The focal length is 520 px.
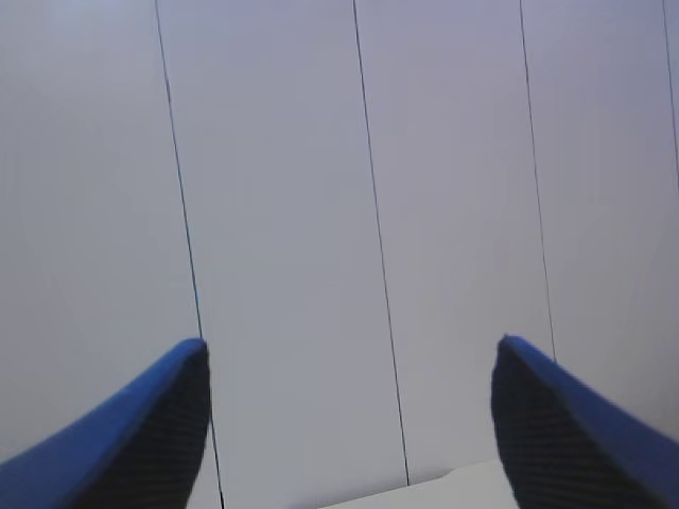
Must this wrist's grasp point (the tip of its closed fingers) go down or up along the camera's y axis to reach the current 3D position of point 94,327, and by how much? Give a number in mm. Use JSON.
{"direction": "down", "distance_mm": 138}

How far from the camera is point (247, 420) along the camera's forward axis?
3.550 ft

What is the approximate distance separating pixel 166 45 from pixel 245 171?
27.6 centimetres

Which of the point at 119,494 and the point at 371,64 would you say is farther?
the point at 371,64

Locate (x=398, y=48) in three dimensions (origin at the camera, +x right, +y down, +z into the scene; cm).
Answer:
(12.4, -40.5, 111.7)

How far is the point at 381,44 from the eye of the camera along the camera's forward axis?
1.106 m

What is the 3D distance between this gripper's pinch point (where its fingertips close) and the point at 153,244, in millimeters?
965

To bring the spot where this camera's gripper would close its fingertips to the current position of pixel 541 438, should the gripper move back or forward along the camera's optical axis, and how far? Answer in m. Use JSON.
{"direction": "back", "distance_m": 0.027}

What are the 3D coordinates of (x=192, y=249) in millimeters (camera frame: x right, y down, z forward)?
(-293, 23, 1036)

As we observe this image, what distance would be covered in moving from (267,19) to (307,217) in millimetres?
402

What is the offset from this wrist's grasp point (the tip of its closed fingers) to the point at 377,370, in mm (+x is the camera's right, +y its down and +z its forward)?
(79, 260, 1027)

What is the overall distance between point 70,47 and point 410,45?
26.15 inches

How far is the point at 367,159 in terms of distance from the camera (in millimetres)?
1115

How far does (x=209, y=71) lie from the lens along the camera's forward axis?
3.347 ft

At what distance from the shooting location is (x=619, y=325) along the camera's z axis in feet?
4.240

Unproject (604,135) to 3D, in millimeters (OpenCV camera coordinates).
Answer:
(631, -246, 1258)

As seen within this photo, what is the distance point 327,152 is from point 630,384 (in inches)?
37.40

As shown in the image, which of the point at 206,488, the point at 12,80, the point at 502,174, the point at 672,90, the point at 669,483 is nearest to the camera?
the point at 669,483

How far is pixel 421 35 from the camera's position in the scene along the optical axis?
112.8 centimetres

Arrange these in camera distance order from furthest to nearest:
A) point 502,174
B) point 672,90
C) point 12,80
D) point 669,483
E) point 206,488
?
point 672,90
point 502,174
point 206,488
point 12,80
point 669,483

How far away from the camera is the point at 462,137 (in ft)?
3.833

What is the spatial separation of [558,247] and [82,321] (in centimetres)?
104.4

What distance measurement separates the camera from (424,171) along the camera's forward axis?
115.1 cm

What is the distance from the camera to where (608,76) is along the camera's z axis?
125.1 centimetres

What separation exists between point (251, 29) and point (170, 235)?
0.438m

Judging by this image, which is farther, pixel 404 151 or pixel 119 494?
pixel 404 151

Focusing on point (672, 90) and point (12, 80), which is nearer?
point (12, 80)
